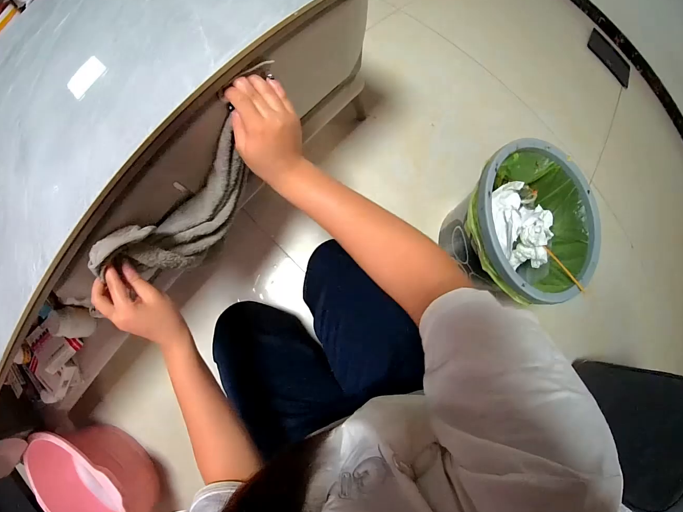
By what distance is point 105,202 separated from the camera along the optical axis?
0.838 feet

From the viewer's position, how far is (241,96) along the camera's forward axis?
280mm

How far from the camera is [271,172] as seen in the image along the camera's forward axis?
339 mm

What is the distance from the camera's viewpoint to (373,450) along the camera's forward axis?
0.735 feet

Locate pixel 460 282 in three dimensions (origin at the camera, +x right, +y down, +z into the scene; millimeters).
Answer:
(120, 26, 305)

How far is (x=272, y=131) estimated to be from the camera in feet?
0.983

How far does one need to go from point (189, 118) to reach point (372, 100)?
0.568m

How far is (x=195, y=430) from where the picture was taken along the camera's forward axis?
0.999ft

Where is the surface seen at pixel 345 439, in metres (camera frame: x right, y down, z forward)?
(0.010, 0.172, 0.266)

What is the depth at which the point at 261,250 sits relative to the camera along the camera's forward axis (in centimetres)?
69.1

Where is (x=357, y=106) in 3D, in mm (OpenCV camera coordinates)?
(50, -371, 737)

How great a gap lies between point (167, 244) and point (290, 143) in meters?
0.198

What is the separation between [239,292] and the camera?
656 mm

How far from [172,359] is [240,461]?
0.471 ft

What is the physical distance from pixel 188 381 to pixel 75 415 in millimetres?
648

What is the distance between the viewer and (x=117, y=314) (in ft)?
0.888
